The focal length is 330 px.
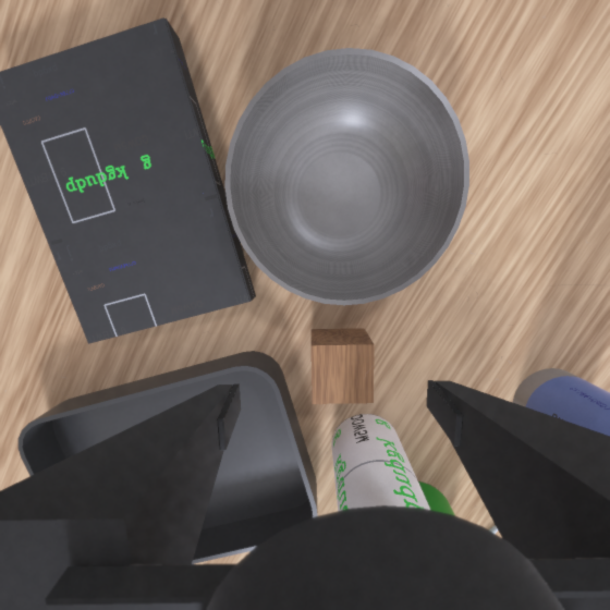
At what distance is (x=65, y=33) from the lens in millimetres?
217

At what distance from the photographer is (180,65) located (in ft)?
0.660

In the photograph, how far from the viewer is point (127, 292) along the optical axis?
0.227m

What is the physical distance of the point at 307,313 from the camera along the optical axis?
9.80 inches

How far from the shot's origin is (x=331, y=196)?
0.229 m

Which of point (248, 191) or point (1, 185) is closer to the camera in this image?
point (248, 191)

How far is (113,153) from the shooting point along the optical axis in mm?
210

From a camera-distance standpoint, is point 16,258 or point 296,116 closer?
point 296,116

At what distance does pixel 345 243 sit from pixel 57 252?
19.7cm

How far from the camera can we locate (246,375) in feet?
0.840

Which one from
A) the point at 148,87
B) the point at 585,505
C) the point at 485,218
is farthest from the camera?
the point at 485,218

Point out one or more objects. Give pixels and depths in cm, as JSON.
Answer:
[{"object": "tray", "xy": [249, 461], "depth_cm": 27.0}, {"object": "book", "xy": [124, 181], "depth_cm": 21.3}, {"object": "block", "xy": [342, 366], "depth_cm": 21.4}, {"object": "bowl", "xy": [346, 177], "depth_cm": 22.6}]

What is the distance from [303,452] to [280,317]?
0.104 m

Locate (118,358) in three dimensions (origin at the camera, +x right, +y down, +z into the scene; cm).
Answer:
(-14.6, 4.2, 25.9)

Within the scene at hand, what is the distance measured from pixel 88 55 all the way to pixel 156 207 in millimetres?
95

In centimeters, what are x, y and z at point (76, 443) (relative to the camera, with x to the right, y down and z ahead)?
(-18.7, 11.4, 27.0)

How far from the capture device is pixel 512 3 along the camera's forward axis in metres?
0.209

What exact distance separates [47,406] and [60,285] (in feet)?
0.334
